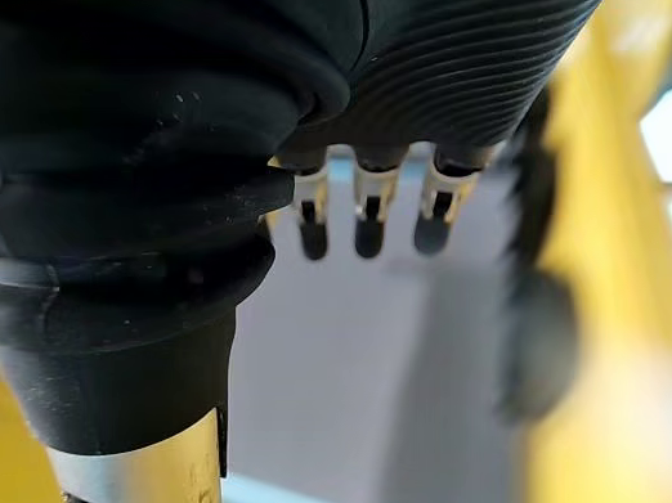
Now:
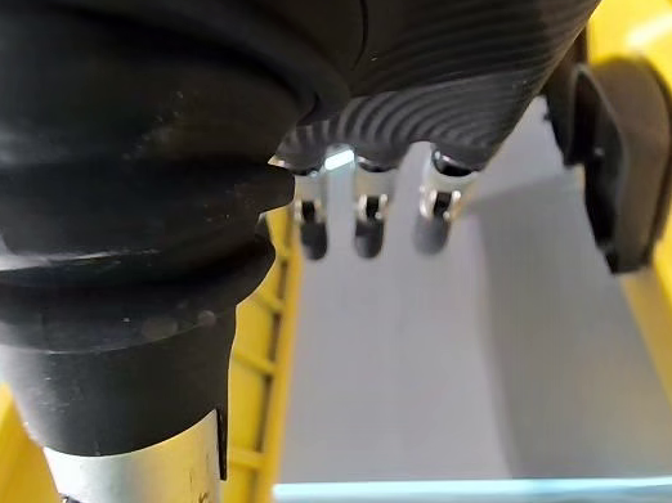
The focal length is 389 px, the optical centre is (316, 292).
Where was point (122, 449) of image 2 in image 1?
on the gripper
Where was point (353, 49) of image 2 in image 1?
on the gripper
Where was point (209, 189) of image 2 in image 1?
on the gripper
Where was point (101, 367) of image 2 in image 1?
on the gripper
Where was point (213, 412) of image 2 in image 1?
on the gripper
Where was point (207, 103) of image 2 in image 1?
on the gripper
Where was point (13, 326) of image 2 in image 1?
on the gripper
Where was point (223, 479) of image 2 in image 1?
on the gripper
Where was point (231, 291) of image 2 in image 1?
on the gripper
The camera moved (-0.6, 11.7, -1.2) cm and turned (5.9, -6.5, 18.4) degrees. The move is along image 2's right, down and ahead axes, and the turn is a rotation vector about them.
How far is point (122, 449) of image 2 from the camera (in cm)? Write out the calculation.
Match in image 1: it moves with the camera, so can't triangulate
Estimated depth: about 7.5 cm
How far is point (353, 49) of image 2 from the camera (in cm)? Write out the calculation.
Match in image 1: it moves with the camera, so can't triangulate
Estimated depth: about 6.3 cm
